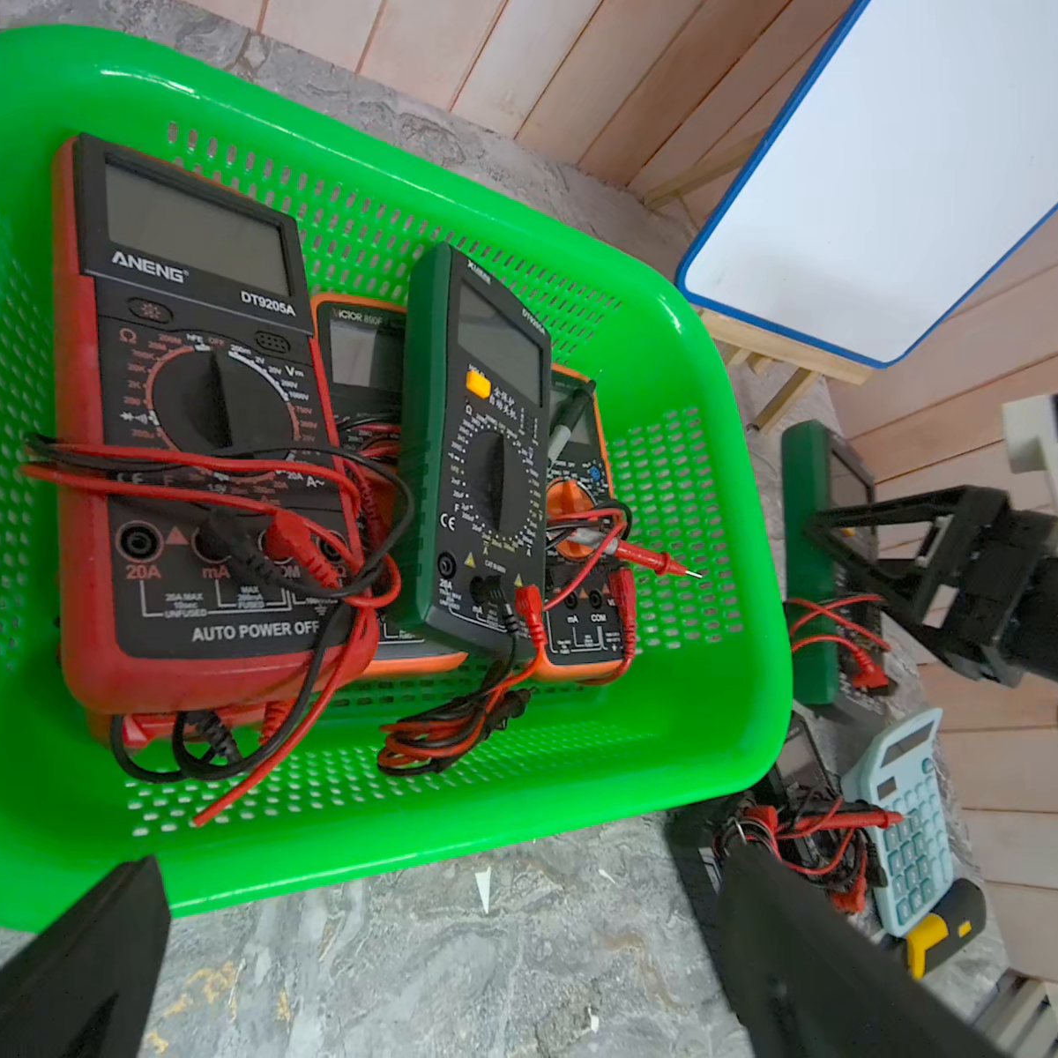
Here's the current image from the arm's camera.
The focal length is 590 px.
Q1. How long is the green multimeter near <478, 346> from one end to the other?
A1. 166 millimeters

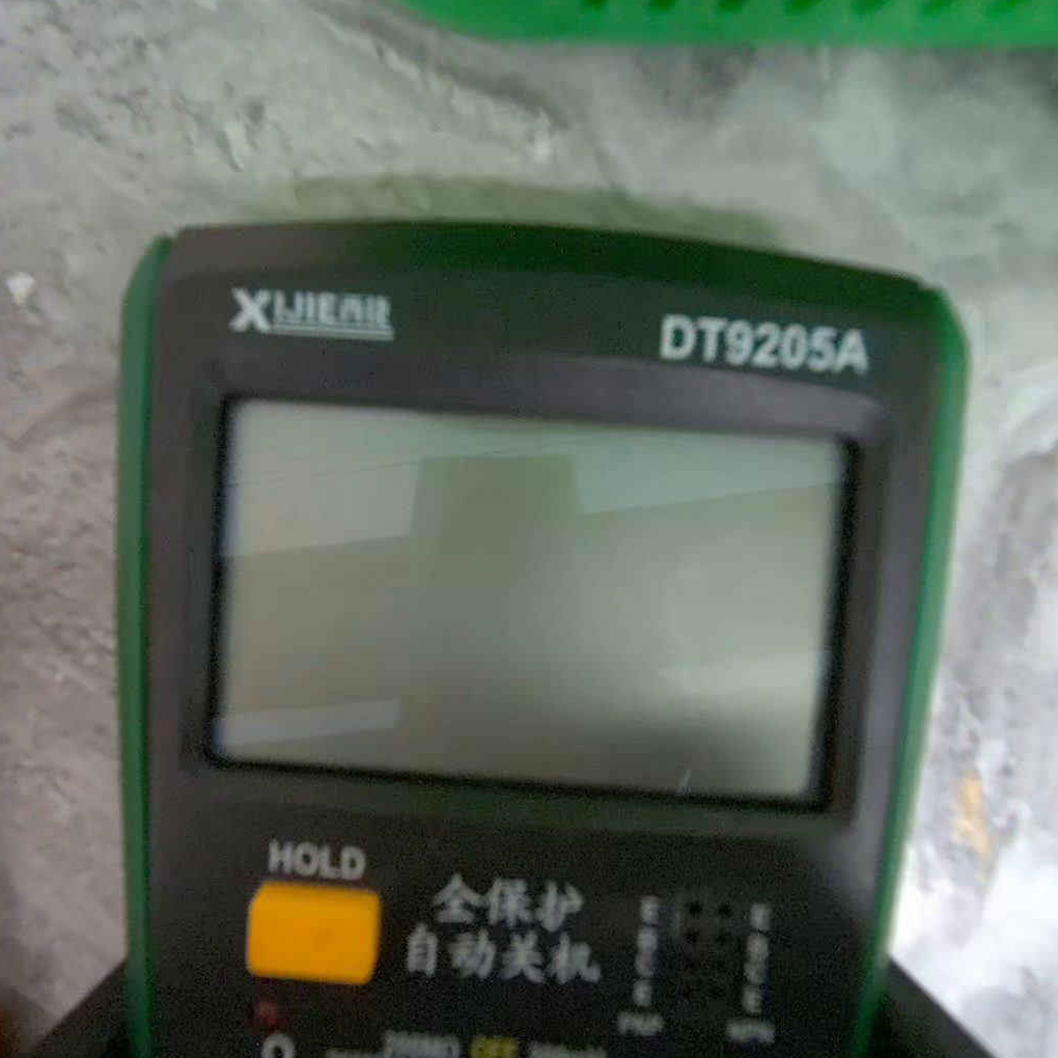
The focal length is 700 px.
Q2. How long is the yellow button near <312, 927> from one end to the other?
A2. 12 millimeters

